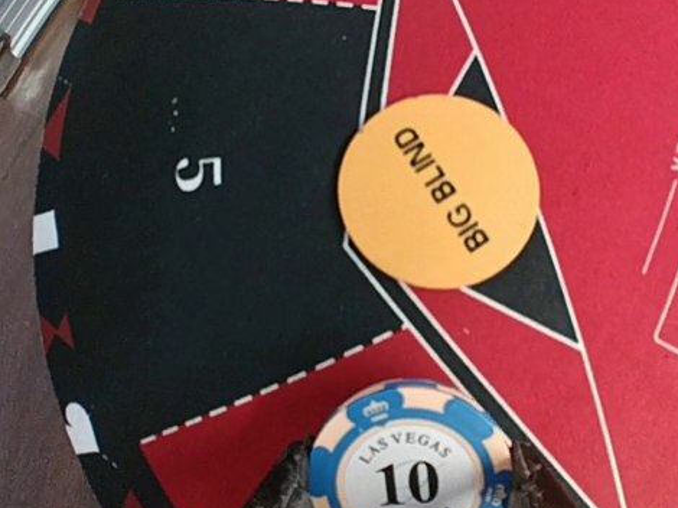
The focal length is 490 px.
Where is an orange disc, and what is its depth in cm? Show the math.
Location: (439, 181)
Opposite edges: (339, 191), (538, 191)
Apparent span = 538 − 339 = 199 px
Actual span ≈ 4.9 cm
Depth = focal length × actual span / apparent span = 490 × 4.9 / 199 = 12.1 cm
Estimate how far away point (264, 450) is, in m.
0.11
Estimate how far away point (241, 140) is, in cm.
12.2
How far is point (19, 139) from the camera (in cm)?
12.6
